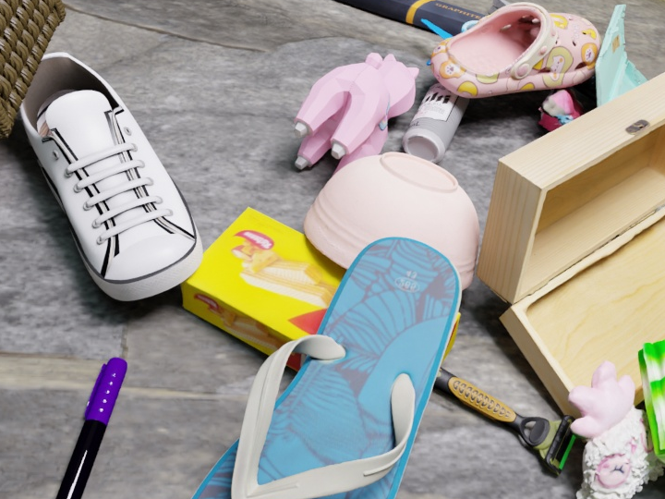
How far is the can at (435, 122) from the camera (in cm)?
85.2
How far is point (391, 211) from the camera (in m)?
0.659
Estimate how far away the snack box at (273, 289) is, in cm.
65.5
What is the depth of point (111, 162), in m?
0.617
